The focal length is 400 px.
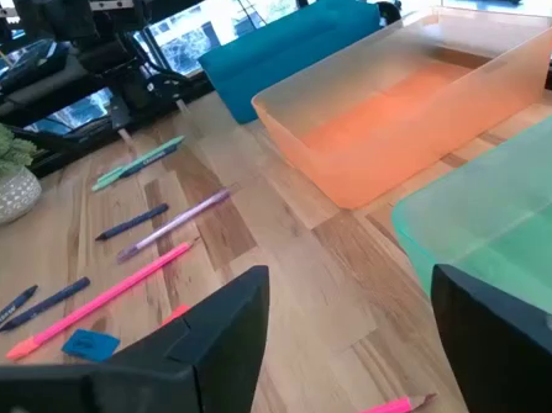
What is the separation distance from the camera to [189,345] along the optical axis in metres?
0.065

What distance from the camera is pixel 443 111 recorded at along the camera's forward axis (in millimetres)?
322

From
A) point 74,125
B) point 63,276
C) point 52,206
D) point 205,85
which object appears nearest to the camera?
point 63,276

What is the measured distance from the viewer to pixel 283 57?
1.772ft

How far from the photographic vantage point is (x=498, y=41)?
0.401 metres

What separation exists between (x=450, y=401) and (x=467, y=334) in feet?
0.498

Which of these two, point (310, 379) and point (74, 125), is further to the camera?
point (74, 125)

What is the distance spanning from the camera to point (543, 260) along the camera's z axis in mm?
239

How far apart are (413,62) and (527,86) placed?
0.578ft

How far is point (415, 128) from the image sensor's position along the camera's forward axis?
12.59 inches

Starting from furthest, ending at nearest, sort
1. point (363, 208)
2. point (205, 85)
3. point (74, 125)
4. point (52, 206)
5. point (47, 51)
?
point (47, 51) > point (74, 125) > point (205, 85) > point (52, 206) > point (363, 208)

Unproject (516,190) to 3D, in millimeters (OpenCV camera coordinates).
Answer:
(163, -11, 255)

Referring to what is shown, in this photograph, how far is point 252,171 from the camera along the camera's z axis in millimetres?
463

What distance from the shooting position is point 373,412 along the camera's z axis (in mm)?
212

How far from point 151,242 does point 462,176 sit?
1.037ft

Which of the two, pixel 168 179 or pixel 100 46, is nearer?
pixel 168 179

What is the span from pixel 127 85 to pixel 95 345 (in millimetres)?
488

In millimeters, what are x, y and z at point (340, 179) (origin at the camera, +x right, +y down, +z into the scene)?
(53, -22, 322)

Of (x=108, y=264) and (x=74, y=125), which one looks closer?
(x=108, y=264)

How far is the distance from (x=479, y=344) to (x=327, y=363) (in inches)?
7.31

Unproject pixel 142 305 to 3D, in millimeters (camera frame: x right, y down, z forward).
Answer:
(-114, 86, 358)

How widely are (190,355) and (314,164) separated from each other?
28.2cm

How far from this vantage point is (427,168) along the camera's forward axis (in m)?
0.351
